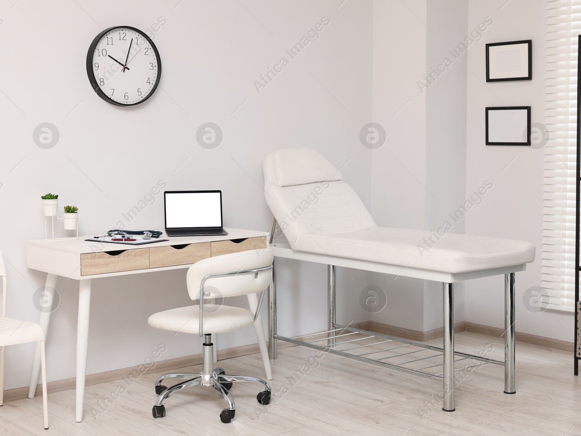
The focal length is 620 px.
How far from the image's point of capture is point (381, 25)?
4226 millimetres

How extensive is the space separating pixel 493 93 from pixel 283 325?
205 centimetres

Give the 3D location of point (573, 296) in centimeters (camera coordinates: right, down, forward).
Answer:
(172, 48, 375)

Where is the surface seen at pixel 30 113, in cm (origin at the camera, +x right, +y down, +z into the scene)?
(-124, -50, 294)

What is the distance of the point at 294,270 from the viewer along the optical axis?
157 inches

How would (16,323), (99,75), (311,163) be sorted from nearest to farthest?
(16,323)
(99,75)
(311,163)

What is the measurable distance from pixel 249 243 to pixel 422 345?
1.03m

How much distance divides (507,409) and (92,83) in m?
2.53

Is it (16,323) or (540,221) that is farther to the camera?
(540,221)

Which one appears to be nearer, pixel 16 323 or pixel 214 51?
pixel 16 323

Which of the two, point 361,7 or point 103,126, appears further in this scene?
point 361,7

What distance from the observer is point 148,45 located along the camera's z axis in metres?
3.26

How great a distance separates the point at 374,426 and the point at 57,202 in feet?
5.85

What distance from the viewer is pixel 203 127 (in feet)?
11.6

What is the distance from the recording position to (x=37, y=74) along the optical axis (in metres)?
2.96

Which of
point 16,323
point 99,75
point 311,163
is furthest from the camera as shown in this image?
point 311,163

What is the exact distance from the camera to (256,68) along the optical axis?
3.73m

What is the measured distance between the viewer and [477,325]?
4236mm

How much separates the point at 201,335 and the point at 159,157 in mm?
1146

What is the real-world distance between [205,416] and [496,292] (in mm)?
2268

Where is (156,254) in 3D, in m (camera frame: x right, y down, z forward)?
(-0.61, 0.17, 2.83)

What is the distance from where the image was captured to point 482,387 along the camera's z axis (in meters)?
3.11

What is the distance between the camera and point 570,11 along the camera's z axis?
143 inches
